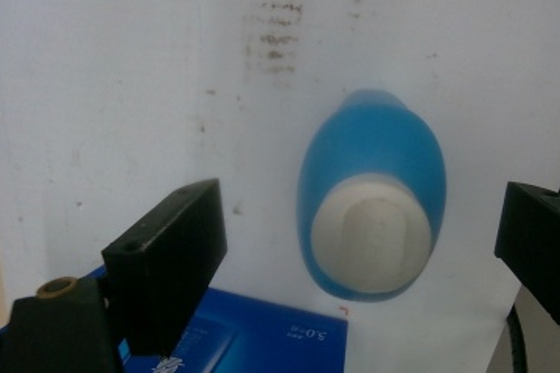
**Not the length, the width: how wide is the white cap?**
3.1 centimeters

